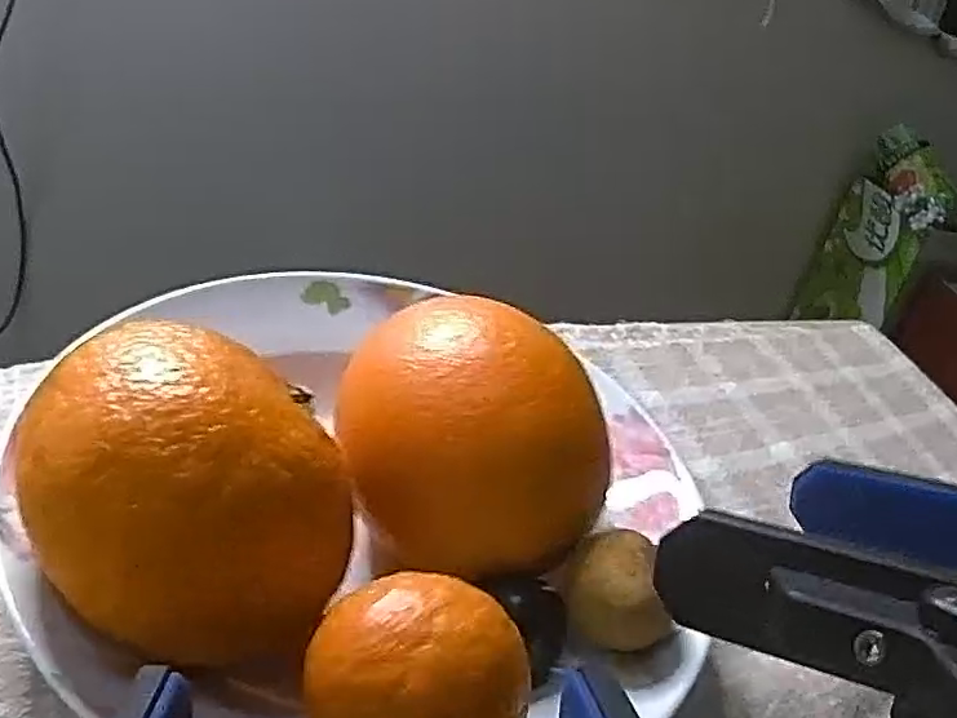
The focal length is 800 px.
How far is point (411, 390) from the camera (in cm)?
17.2
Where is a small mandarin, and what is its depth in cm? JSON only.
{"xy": [415, 678], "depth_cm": 12.4}
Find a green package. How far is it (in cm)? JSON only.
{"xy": [884, 238], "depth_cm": 69.5}
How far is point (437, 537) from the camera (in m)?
0.17
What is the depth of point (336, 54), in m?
0.47
